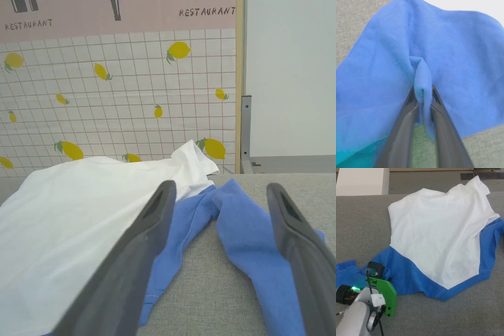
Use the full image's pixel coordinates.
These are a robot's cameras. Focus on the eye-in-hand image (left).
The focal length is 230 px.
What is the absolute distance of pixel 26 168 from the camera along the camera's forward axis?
113.9cm

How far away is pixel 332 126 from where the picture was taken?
2.896ft

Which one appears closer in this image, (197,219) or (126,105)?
(197,219)

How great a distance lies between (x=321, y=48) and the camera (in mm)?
760

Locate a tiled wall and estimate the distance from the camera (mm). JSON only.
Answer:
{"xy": [101, 94], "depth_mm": 891}

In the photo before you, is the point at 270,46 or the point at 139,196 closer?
the point at 139,196

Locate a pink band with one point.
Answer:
[207,12]

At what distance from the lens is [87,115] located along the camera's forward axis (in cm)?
94.7

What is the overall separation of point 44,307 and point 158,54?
756 millimetres

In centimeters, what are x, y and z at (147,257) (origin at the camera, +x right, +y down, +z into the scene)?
(-0.6, 2.8, 7.5)

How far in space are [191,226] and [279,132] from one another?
0.862 meters

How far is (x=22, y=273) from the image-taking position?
0.246 metres

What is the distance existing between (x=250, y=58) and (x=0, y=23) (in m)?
0.877

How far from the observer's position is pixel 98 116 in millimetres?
937

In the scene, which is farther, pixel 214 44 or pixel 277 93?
pixel 277 93

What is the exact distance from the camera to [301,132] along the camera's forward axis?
0.931m

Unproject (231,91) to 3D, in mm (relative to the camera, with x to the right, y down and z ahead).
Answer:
(220, -267, 773)

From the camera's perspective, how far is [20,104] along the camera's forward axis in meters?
0.986

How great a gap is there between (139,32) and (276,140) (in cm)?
69.4
